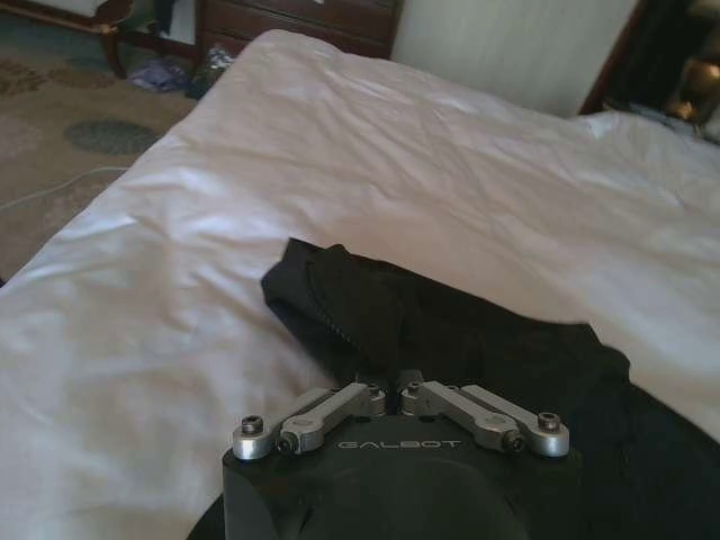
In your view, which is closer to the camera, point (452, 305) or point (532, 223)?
point (452, 305)

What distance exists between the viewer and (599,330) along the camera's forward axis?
0.501 meters

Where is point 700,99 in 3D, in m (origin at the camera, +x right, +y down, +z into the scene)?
(1.591, -0.834, 2.074)

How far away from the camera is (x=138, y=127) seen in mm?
2025

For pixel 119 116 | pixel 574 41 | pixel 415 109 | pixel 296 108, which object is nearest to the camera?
pixel 296 108

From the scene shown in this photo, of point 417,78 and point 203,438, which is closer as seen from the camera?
point 203,438

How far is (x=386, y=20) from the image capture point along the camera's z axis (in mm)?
2577

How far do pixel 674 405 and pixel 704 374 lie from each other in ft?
0.280

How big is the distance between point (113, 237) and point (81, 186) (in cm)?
138.3

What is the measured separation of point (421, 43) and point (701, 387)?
3.162m

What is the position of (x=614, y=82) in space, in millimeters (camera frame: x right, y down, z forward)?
(1815, -1393, 3162)

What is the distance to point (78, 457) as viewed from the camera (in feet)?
0.813

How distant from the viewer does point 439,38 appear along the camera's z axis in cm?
307.8

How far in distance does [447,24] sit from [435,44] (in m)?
0.142

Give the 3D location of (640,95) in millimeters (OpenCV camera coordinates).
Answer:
(1972, -1286, 3117)

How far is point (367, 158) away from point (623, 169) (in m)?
0.755

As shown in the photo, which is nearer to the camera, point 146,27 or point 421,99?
point 421,99

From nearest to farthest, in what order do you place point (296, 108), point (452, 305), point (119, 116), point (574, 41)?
point (452, 305), point (296, 108), point (119, 116), point (574, 41)

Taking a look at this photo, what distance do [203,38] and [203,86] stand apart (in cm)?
34.5

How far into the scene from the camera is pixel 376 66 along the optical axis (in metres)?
1.294

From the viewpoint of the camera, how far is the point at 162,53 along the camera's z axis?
2745 mm

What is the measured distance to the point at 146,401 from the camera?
28.8 centimetres

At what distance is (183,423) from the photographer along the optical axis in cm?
28.4
